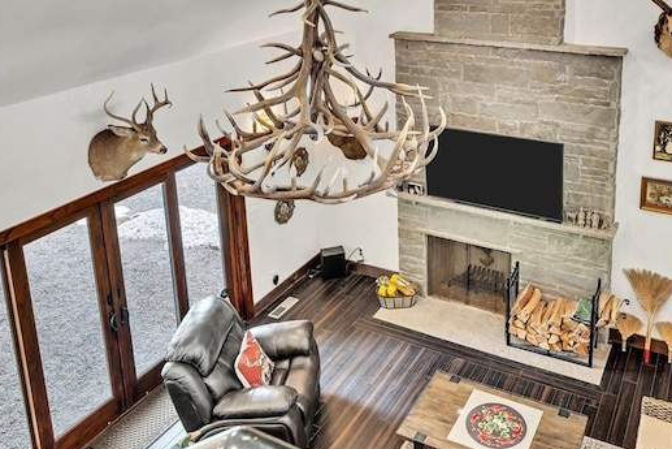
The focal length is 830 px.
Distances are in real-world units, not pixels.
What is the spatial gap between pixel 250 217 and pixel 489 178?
2.42m

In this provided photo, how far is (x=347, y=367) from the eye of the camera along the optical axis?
788 centimetres

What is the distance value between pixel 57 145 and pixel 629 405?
5206 millimetres

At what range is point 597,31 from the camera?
719 cm

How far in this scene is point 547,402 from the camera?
730cm

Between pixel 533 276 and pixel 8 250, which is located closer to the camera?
pixel 8 250

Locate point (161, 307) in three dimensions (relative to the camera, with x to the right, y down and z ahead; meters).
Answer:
(-1.62, 0.77, 7.62)

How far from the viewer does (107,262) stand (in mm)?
6747

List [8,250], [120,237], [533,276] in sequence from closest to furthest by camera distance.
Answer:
[8,250] < [120,237] < [533,276]

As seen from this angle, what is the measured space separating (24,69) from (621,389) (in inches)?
221

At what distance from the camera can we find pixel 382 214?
9.20 m

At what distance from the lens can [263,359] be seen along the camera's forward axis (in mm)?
6653

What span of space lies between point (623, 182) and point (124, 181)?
440cm

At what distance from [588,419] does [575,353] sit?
1.01 m

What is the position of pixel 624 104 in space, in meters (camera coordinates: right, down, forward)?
(2.51, -1.04, 7.27)

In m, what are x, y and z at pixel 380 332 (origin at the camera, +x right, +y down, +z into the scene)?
(0.45, 1.11, 8.49)

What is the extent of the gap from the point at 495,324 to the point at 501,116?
216cm

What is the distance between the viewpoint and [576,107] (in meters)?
7.47

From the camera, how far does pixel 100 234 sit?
21.8ft

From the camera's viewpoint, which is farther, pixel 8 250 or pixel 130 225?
pixel 130 225

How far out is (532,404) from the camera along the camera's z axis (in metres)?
6.43

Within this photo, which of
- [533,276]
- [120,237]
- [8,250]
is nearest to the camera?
[8,250]

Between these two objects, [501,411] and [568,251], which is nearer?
[501,411]
